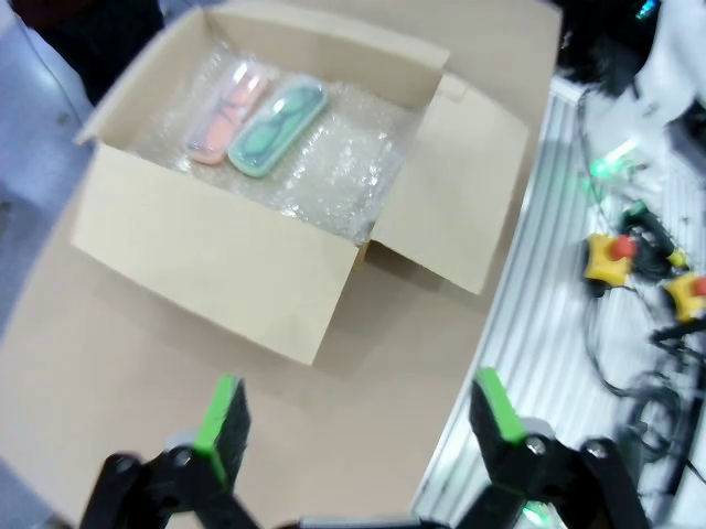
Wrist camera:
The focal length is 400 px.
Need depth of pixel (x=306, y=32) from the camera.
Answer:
465 mm
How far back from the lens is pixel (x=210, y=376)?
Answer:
422 mm
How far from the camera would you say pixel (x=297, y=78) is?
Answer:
531 mm
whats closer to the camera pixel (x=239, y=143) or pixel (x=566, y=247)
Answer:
Pixel (x=239, y=143)
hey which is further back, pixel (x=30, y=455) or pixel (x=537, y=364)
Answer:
Pixel (x=537, y=364)
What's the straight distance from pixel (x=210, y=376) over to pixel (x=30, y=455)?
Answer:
307 mm
